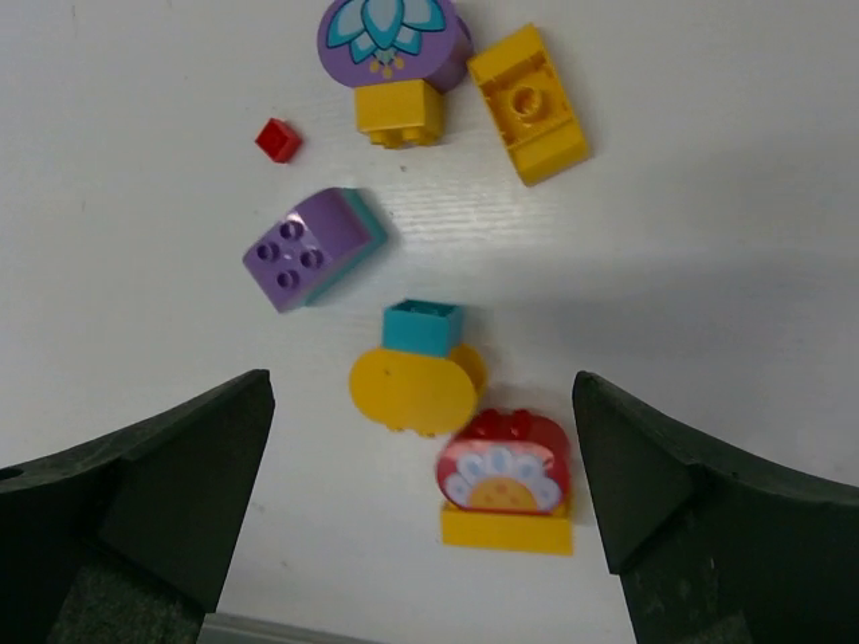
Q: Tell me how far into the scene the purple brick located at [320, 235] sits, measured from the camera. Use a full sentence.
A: The distance between the lens and the purple brick located at [320, 235] is 23.8 cm.
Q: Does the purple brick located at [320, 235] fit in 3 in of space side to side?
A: yes
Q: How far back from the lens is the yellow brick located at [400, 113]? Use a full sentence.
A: The estimated depth of the yellow brick located at [400, 113] from the camera is 22.5 cm.
